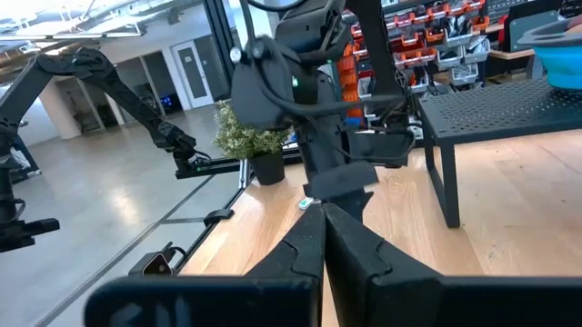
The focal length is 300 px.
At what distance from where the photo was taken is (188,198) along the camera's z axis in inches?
116.45

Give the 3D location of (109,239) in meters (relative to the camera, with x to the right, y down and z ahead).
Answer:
(-1.578, 0.647, 2.510)

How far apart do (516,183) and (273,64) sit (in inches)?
17.56

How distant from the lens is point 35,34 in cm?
408.9

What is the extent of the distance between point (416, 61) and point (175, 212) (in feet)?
7.863

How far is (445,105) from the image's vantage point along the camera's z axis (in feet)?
1.524

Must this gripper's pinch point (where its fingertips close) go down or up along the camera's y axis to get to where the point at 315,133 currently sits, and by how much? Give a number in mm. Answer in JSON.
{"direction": "up", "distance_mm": 51}

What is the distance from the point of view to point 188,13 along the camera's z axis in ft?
14.711

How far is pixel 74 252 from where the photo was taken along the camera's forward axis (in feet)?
8.052

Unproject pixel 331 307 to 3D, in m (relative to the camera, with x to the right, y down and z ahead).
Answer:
(0.045, 0.163, 0.333)

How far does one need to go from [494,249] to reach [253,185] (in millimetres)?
496

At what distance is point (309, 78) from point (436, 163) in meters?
0.412

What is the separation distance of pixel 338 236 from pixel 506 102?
17.99 inches

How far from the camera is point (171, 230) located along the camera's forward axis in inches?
94.47

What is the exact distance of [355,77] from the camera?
8.214 feet

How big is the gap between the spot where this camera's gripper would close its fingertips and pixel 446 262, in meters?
0.315

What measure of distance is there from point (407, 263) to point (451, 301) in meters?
0.029

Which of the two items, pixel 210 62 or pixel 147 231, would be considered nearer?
pixel 147 231

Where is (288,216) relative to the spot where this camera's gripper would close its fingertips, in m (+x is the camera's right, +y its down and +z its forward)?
(-0.017, 0.077, 0.431)

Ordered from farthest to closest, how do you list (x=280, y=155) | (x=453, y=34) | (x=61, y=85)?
(x=61, y=85), (x=453, y=34), (x=280, y=155)

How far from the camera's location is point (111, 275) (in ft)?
6.558

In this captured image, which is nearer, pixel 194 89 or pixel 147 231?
pixel 147 231

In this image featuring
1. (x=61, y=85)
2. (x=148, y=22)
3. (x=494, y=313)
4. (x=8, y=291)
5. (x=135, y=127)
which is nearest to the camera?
(x=494, y=313)

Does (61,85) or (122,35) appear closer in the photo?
(122,35)

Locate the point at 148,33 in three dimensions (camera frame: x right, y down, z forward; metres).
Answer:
(-2.250, -2.062, 4.555)

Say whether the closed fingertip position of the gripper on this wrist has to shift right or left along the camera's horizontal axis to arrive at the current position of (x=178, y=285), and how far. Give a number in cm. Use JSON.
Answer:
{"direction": "left", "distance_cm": 2.4}

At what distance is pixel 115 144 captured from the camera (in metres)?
5.324
